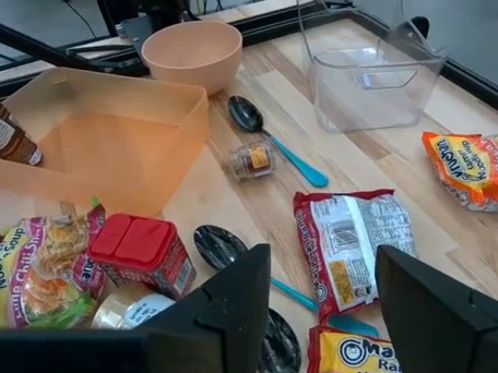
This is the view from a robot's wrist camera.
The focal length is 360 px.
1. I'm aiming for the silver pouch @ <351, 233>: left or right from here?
right
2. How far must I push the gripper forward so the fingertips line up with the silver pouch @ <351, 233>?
approximately 21 cm
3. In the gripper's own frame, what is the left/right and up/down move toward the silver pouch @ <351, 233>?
right 5 cm, down 9 cm
